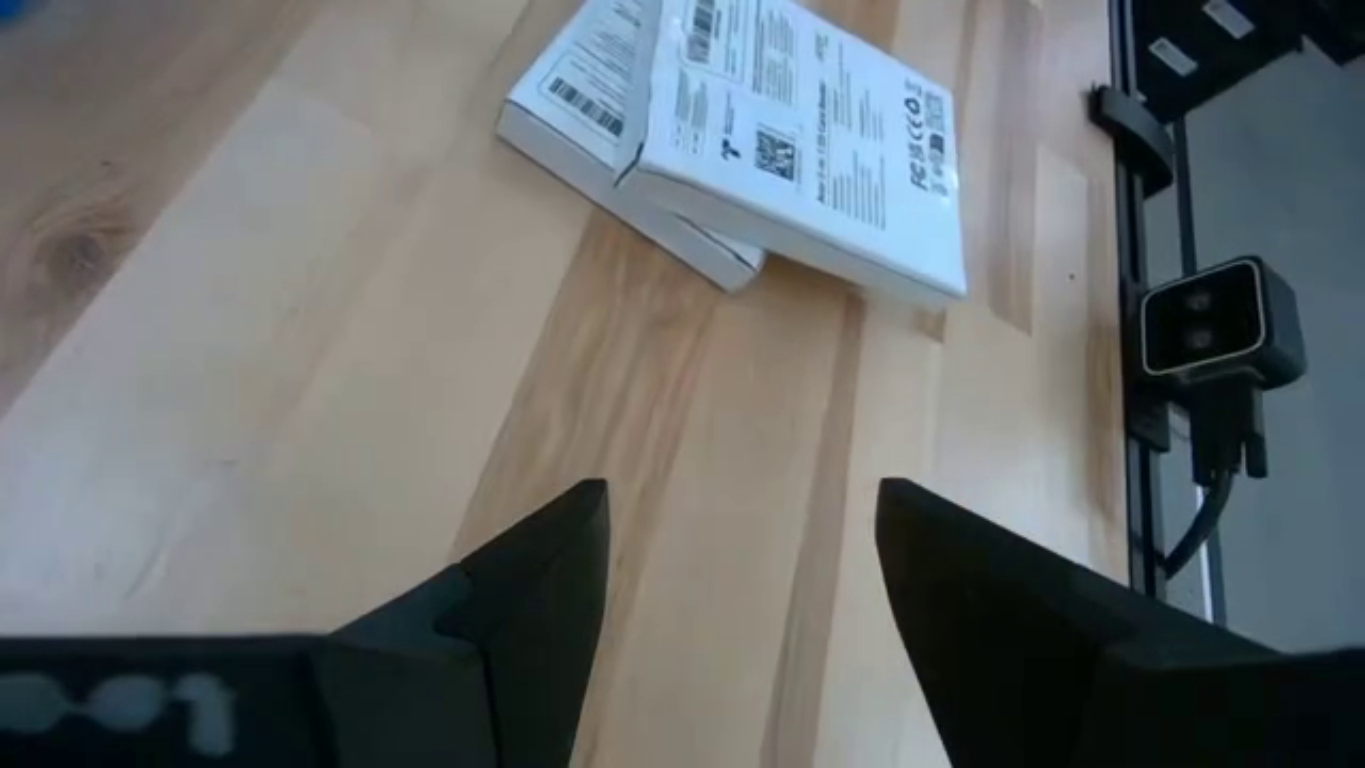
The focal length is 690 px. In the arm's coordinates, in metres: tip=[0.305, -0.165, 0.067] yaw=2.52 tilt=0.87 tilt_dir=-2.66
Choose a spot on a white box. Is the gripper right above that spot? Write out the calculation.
White box: at (790, 141)
Spot straight below the gripper: (589, 572)
Gap right in the picture ≈ 0.040 m
Gap up in the picture ≈ 0.120 m
Picture right, in the arm's axes = (cos(yaw), sin(yaw)) = (cos(2.52), sin(2.52)) = (-0.813, 0.582)
Picture up, in the arm's axes = (-sin(yaw), cos(yaw)) = (-0.582, -0.813)
Move = gap right × picture right + gap up × picture up = 0.040 × (-0.813, 0.582) + 0.120 × (-0.582, -0.813) = (-0.102, -0.074) m
Target = tip + move = (0.305, -0.165) + (-0.102, -0.074) = (0.203, -0.239) m
Distance to move = √((-0.102)² + (-0.074)²) = 0.126 m
Lined up (within 0.02 m)? 0.126 ≥ 0.02, so no
